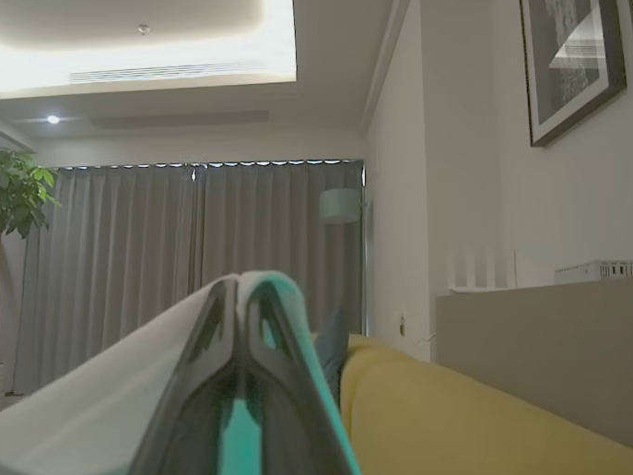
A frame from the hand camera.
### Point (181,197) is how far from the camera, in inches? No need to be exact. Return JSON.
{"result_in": 155}

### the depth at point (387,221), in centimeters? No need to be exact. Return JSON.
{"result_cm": 282}

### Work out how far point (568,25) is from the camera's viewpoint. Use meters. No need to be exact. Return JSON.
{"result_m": 1.39}

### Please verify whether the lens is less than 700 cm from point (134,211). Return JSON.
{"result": true}

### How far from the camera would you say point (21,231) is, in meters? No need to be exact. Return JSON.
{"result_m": 3.09}

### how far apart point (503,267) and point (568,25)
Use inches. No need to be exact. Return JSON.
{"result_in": 33}

